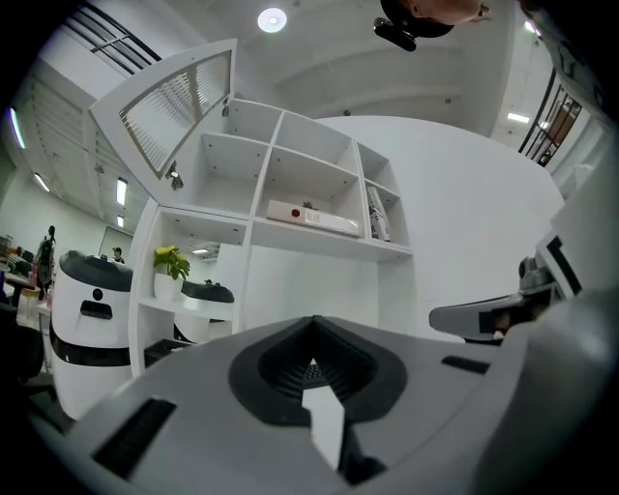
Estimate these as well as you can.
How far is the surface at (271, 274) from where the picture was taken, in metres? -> That's 1.21 m.
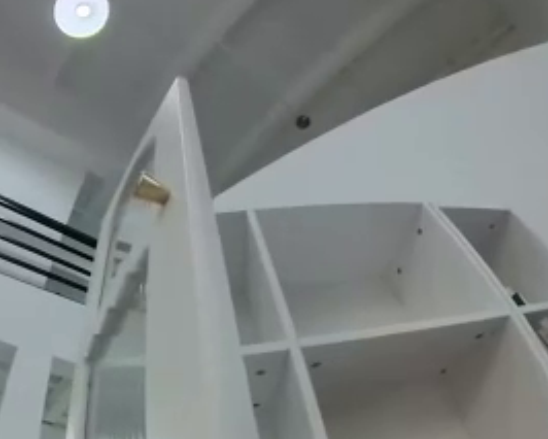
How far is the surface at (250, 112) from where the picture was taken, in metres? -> That's 4.49 m.
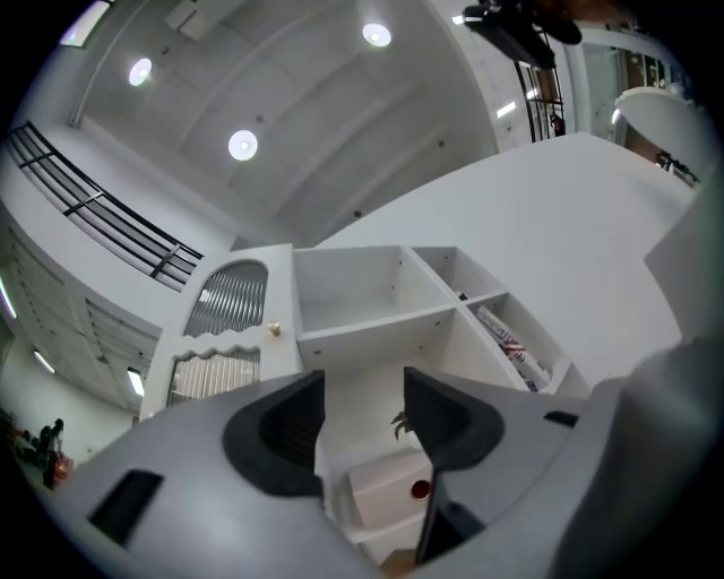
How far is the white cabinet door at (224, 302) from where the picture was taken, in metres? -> That's 0.31 m.
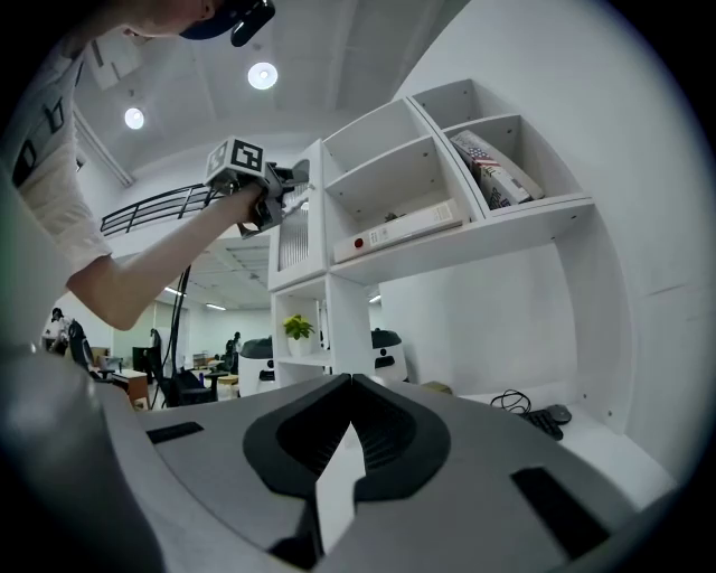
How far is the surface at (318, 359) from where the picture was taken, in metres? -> That's 0.48 m.
